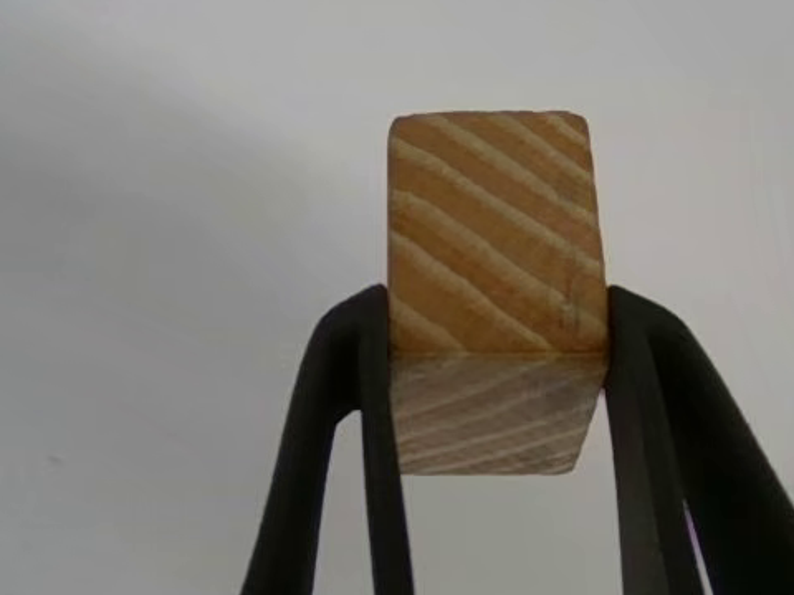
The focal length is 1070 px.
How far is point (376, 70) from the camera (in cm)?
29.1
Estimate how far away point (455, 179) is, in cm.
12.8
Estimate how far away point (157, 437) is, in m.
0.302
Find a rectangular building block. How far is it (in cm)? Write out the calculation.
Position in the image: (495, 281)
Edge pixels: (388, 297), (606, 289)
Size in the image = √((606 - 388)² + (297 - 289)²) = 218 px
Real size ≈ 2.5 cm
Depth = focal length · real size / size in the image = 1070 · 2.5 / 218 = 12.3 cm
